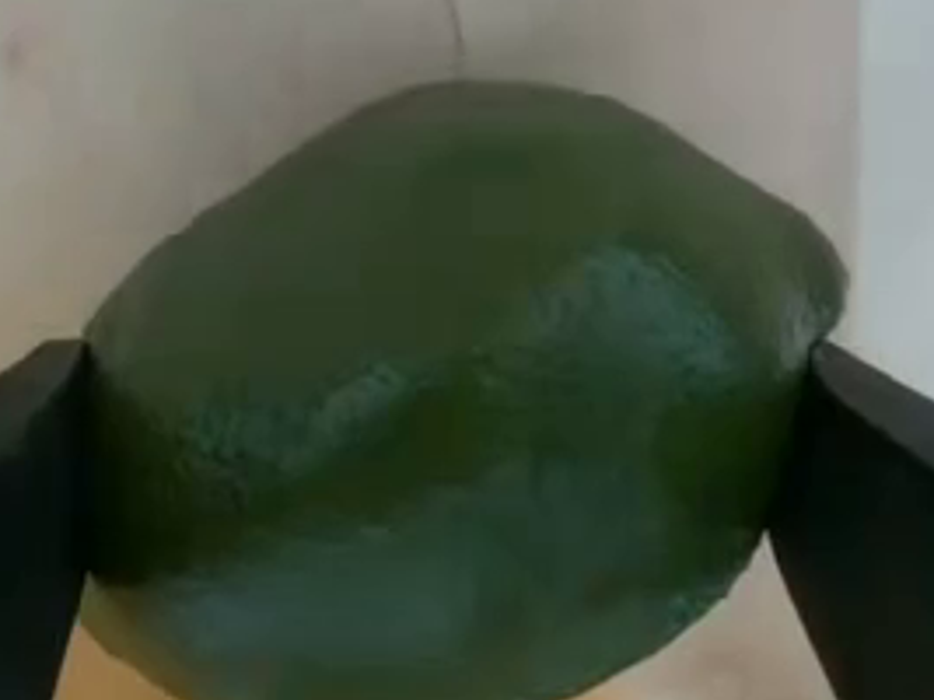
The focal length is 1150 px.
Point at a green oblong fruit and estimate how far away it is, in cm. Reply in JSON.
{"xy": [456, 351], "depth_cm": 9.1}
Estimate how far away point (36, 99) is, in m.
0.130
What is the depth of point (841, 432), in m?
0.089
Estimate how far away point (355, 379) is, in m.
0.091
